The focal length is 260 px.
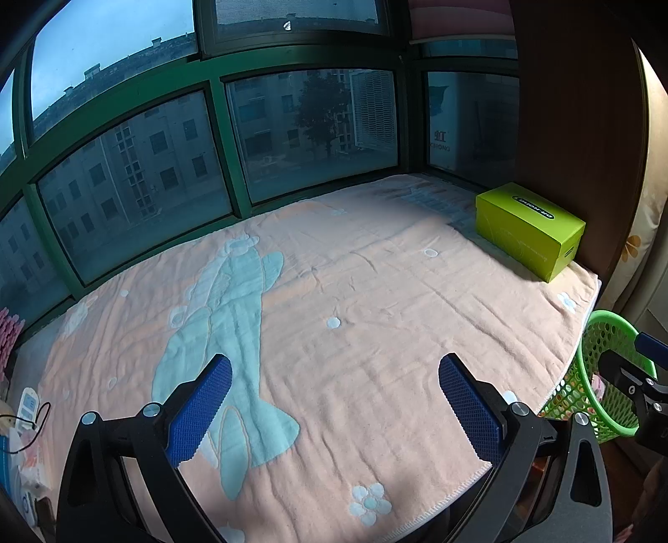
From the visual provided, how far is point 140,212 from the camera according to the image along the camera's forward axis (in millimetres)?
544

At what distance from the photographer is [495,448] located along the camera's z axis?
5.5 centimetres

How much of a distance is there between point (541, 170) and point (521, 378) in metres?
0.445

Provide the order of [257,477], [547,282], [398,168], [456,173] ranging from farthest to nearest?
[398,168] > [456,173] > [547,282] > [257,477]

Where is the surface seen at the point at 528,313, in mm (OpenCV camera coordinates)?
(291, 44, 302)

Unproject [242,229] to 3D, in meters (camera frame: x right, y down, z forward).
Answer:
(-0.234, -0.143, 0.625)

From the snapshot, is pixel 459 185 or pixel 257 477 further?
pixel 459 185

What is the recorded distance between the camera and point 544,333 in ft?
0.883

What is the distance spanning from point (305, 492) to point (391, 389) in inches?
5.68

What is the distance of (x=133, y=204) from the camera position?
51.9 cm

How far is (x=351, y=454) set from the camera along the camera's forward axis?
21.1 cm

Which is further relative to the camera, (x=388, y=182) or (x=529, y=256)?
(x=388, y=182)

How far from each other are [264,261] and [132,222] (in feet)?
1.468

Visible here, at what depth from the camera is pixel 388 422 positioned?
9.18 inches

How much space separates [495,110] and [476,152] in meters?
0.219

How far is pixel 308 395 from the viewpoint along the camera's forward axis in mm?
271

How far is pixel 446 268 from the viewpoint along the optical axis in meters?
0.411
